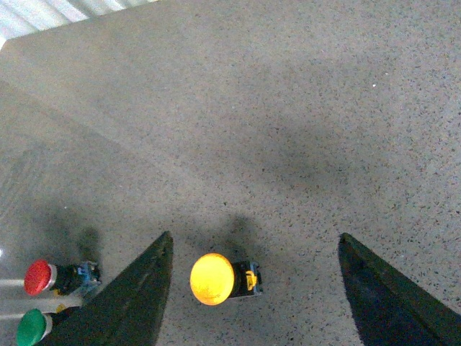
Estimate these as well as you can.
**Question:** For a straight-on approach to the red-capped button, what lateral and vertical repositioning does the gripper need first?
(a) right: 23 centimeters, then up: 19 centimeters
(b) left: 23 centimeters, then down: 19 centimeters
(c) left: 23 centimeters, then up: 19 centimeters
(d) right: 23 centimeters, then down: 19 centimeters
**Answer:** b

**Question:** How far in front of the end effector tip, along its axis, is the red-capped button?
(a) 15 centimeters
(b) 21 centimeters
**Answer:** a

